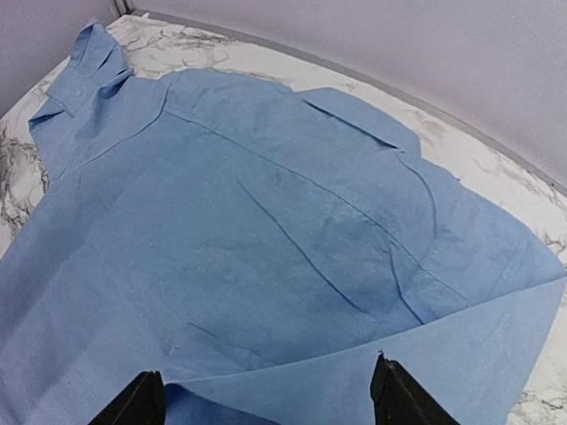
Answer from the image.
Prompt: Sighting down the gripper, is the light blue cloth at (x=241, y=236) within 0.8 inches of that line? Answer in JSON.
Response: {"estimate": false}

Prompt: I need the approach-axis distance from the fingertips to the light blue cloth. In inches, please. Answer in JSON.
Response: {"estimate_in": 7.1}

